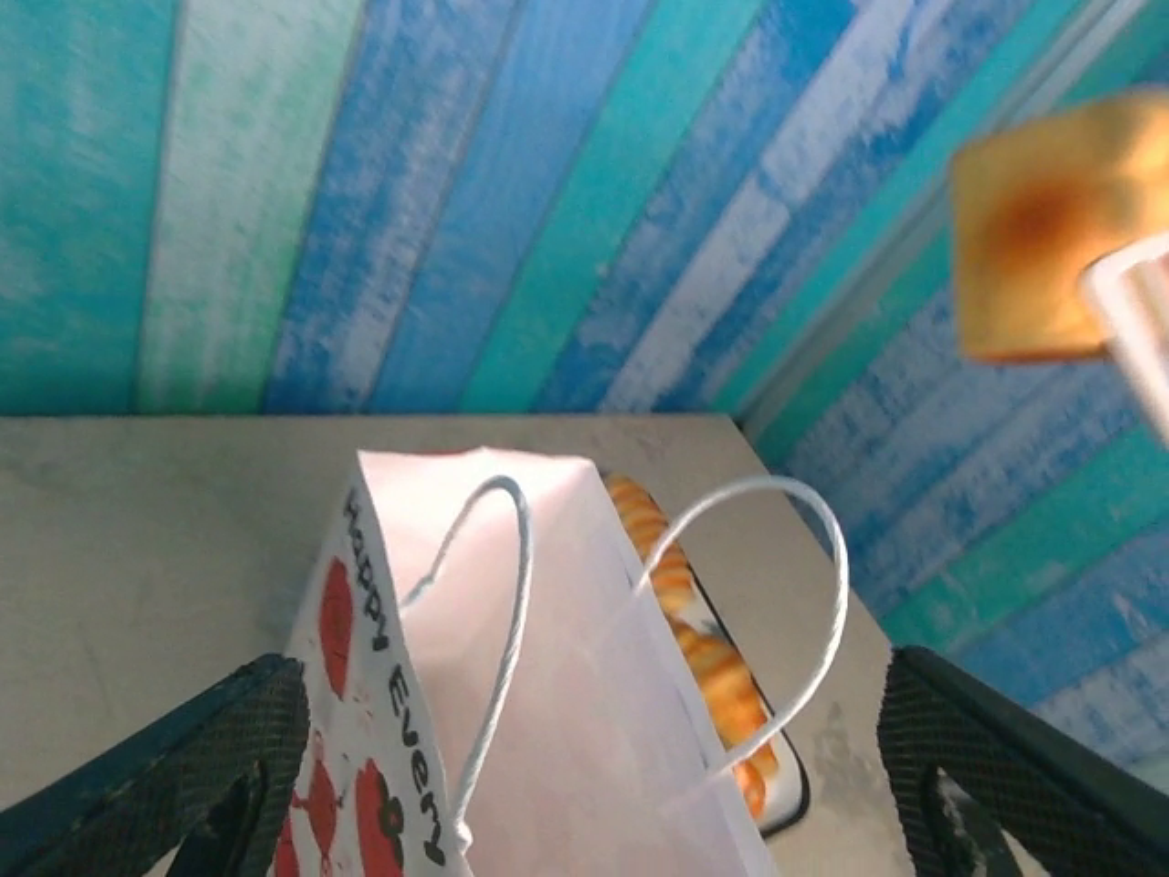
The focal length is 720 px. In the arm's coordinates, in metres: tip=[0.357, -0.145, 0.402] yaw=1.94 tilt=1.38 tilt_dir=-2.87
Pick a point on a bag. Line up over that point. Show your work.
Bag: at (448, 616)
Where the gripper would land: below the picture
Error right in the picture ≈ 0.035 m
Error up in the picture ≈ 0.186 m
Picture right, in the arm's axes = (cos(yaw), sin(yaw)) = (cos(1.94), sin(1.94)) = (-0.361, 0.933)
Picture up, in the arm's axes = (-sin(yaw), cos(yaw)) = (-0.933, -0.361)
Move = error right * picture right + error up * picture up = 0.035 * (-0.361, 0.933) + 0.186 * (-0.933, -0.361) = (-0.186, -0.034) m
Goal = tip + move = (0.357, -0.145) + (-0.186, -0.034) = (0.171, -0.179) m
Distance to move = sqrt((-0.186)^2 + (-0.034)^2) = 0.189 m
Lined up already (within 0.02 m)? 0.189 >= 0.02, so no
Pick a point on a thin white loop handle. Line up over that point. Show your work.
Thin white loop handle: at (740, 753)
Where the gripper would land: below the picture
Error right in the picture ≈ 0.119 m
Error up in the picture ≈ 0.071 m
Picture right, in the arm's axes = (cos(yaw), sin(yaw)) = (cos(1.94), sin(1.94)) = (-0.361, 0.933)
Picture up, in the arm's axes = (-sin(yaw), cos(yaw)) = (-0.933, -0.361)
Move = error right * picture right + error up * picture up = 0.119 * (-0.361, 0.933) + 0.071 * (-0.933, -0.361) = (-0.109, 0.085) m
Goal = tip + move = (0.357, -0.145) + (-0.109, 0.085) = (0.248, -0.060) m
Distance to move = sqrt((-0.109)^2 + 0.085^2) = 0.138 m
Lined up already (within 0.02 m)? 0.138 >= 0.02, so no
